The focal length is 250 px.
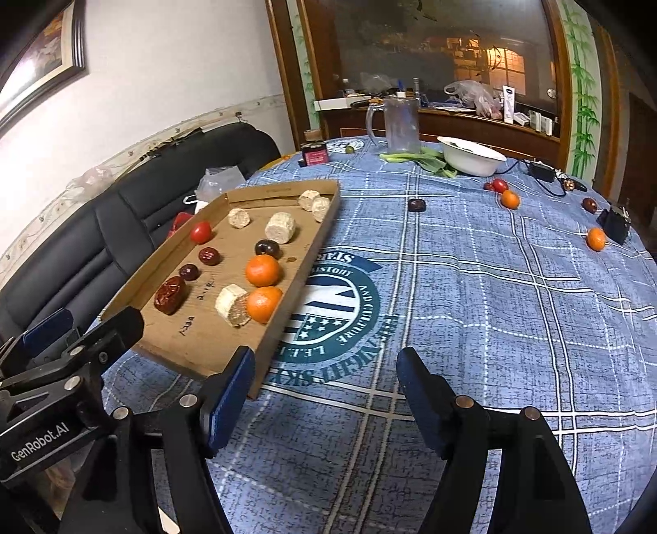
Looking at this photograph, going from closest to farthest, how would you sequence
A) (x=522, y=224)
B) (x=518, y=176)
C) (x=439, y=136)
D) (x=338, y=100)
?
(x=522, y=224)
(x=518, y=176)
(x=439, y=136)
(x=338, y=100)

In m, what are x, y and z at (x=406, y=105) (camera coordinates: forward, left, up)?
(0.417, -0.174, 0.378)

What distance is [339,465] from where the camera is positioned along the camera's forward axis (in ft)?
0.396

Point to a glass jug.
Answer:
[400,125]

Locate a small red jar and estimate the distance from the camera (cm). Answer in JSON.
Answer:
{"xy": [314, 155], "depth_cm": 50.2}

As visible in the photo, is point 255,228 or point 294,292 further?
point 255,228

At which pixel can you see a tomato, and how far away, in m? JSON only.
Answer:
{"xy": [499, 186], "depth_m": 0.332}

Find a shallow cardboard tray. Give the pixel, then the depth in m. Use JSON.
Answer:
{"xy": [301, 278], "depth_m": 0.220}

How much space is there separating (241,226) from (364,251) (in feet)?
0.609

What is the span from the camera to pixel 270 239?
0.296 meters

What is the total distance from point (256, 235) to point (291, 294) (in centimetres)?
15.4

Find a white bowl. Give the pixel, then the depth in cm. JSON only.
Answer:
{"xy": [472, 155], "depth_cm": 36.1}

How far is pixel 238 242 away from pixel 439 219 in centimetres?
26.4

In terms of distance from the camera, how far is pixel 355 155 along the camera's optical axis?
0.566 metres

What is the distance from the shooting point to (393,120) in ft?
1.491

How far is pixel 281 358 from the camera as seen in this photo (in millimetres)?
187

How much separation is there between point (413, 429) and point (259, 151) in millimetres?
1441

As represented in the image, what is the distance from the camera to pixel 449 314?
0.190 metres

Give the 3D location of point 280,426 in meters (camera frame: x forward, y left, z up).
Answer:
(0.143, 0.028, -0.093)

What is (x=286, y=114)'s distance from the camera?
1.519 metres

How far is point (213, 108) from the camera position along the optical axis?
1.126 meters

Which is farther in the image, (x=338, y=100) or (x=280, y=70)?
(x=280, y=70)
